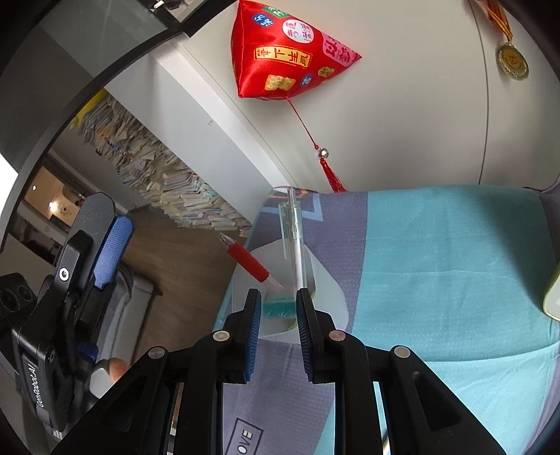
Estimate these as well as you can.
1. Taking depth into account, what's the distance between the point at (134, 262) and the point at (363, 280), in m? Answer in JSON.
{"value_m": 2.353}
2. Figure out whether the point at (296, 416) or the point at (380, 137) is nearer the camera. Answer in JSON.
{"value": "point at (296, 416)"}
3. For this image, determine the depth of the red pen. Answer in m. Answer in JSON.
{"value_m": 0.163}
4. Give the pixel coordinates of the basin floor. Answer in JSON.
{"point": null}
5. please estimate depth for the cloth at pixel (438, 280)
Answer in m. Answer in JSON.
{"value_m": 0.161}
